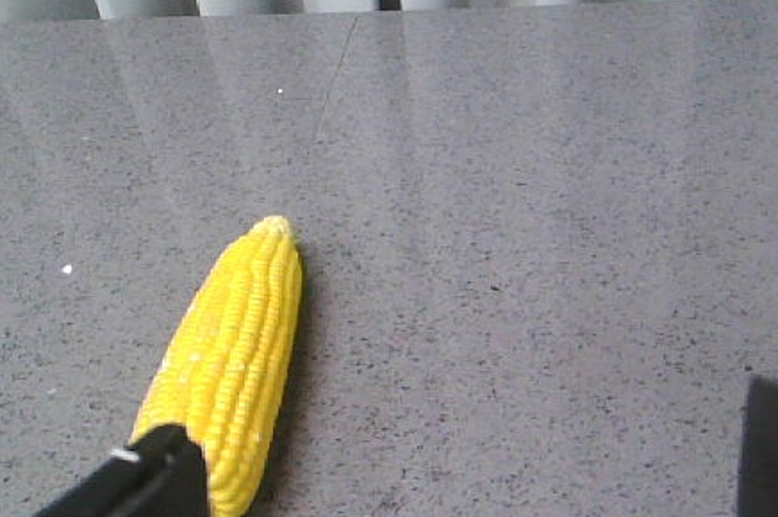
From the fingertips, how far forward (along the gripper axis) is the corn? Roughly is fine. 21 cm
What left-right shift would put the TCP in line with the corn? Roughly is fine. Left by 9 cm
